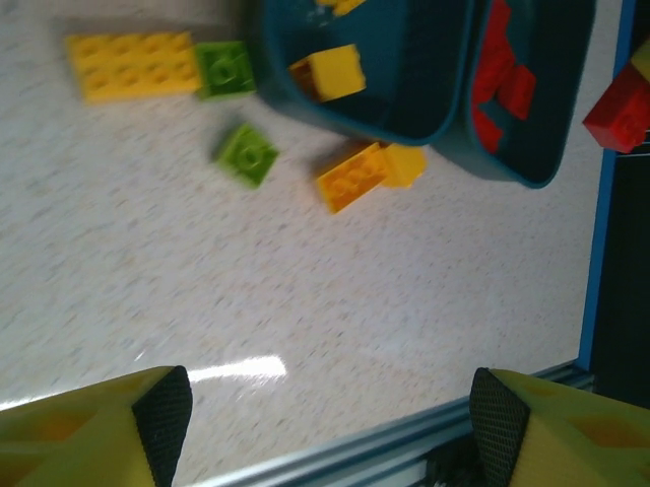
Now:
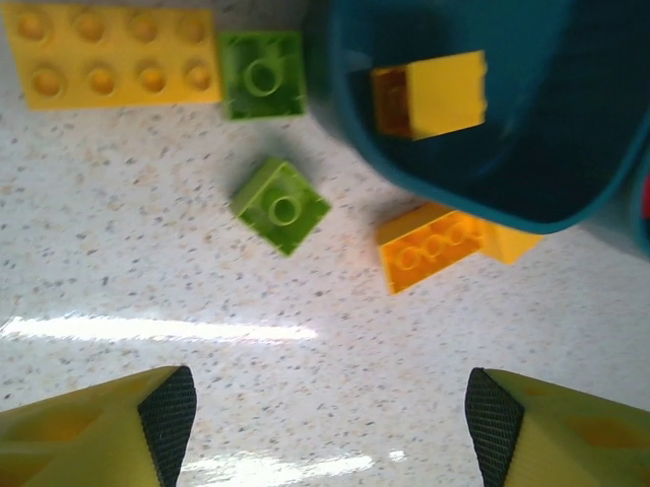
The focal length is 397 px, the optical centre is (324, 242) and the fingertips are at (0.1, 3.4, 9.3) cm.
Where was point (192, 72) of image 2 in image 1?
[181, 69]
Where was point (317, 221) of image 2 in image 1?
[271, 164]
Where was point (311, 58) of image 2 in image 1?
[253, 54]
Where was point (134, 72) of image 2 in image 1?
[146, 71]
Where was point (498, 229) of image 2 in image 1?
[393, 161]
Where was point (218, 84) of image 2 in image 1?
[197, 76]
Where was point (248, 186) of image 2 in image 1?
[222, 147]
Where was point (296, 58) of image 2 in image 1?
[242, 57]
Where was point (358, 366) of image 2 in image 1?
[321, 284]
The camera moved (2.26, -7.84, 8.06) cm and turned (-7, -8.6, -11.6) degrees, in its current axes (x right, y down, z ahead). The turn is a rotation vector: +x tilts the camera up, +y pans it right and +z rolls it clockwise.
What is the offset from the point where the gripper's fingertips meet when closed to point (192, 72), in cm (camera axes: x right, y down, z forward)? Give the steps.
Same point in image 1: (181, 69)
Lens distortion: small
Corrected for the turn = (181, 69) rotated by (7, 8.6, 11.6) degrees = (281, -5)
Shift in x = 281 - 192 = 89 px
Pixels from centre = 281 - 324 = -43 px
Depth = (focal length × move right - pixels from centre × move ahead) / shift = (397 × 2.26 - (-43) × 8.06) / 89 = (897.22 - (-346.58)) / 89 = 1243.8 / 89 = 14.0 cm
Right of the camera = (x - centre x) × depth / focal length = (192 - 324) × 14.0 / 397 = -4.7 cm
Down from the camera = (y - centre y) × depth / focal length = (72 - 242) × 14.0 / 397 = -6.0 cm
From the fingertips = (right, down, depth) - fingertips = (-4.7, -6.0, 14.0) - (0.1, 3.4, 9.3) = (-4.8, -9.4, 4.7) cm
Between the fingers? no
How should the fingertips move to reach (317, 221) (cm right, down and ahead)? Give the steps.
Same point in image 1: (271, 164)
Lens distortion: small
Corrected for the turn = (271, 164) rotated by (7, 8.6, 11.6) degrees = (352, 110)
Shift in y = 110 - 221 = -111 px
Pixels from centre = 110 - 242 = -132 px
Depth = (focal length × move down - pixels from centre × move ahead) / shift = (397 × (-7.84) - (-132) × 8.06) / (-111) = (-3112.48 - (-1063.92)) / (-111) = -2048.56 / (-111) = 18.5 cm
Right of the camera = (x - centre x) × depth / focal length = (317 - 324) × 18.5 / 397 = -0.3 cm
Down from the camera = (y - centre y) × depth / focal length = (221 - 242) × 18.5 / 397 = -1.0 cm
From the fingertips = (right, down, depth) - fingertips = (-0.3, -1.0, 18.5) - (0.1, 3.4, 9.3) = (-0.4, -4.4, 9.2) cm
Between the fingers? no
